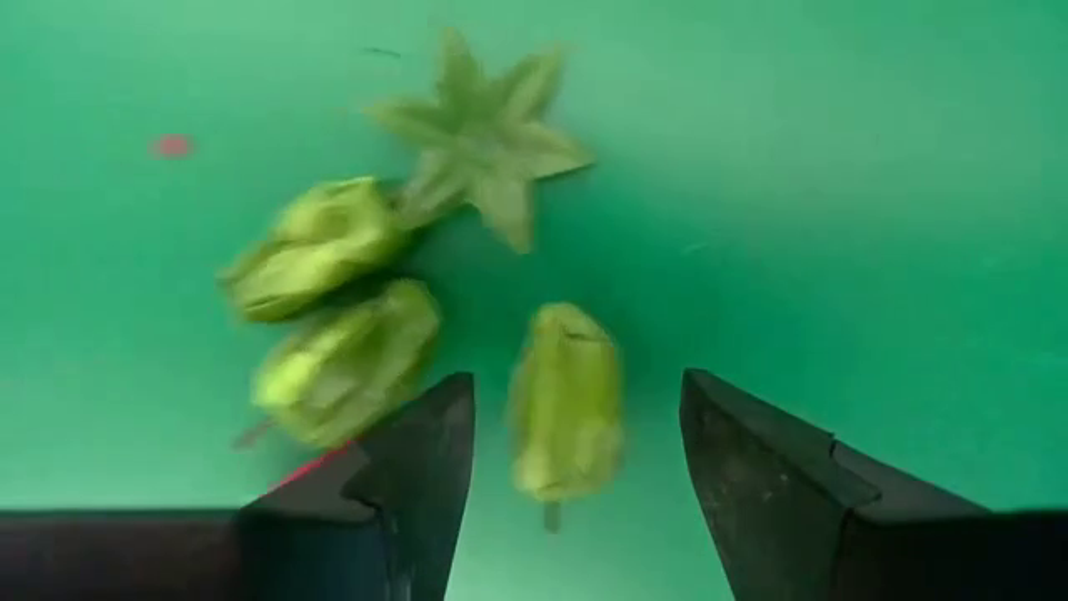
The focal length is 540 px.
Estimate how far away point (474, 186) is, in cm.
11.8
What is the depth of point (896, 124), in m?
0.110
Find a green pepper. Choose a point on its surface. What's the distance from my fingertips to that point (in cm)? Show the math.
Where the fingertips would meet: pixel (584, 391), depth ≈ 10.9 cm
Green pepper: pixel (339, 234), depth ≈ 11.0 cm
Ahead = object depth - fingertip depth = 11.0 - 10.9 = 0.1 cm
Right of the fingertips ≈ -5.0 cm
Down from the fingertips ≈ -3.2 cm
Straight-line distance = sqrt(ahead^2 + right^2 + down^2) = sqrt(0.1^2 + (-5.0)^2 + (-3.2)^2) = 5.9 cm
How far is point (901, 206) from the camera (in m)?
0.113
